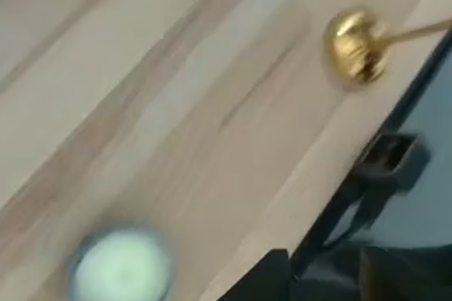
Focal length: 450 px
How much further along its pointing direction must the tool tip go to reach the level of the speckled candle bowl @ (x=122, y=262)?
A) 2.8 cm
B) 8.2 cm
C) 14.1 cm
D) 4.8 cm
C
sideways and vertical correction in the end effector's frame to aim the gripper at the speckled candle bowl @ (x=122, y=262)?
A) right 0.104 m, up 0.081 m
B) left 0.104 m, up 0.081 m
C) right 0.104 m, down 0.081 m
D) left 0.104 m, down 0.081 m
D
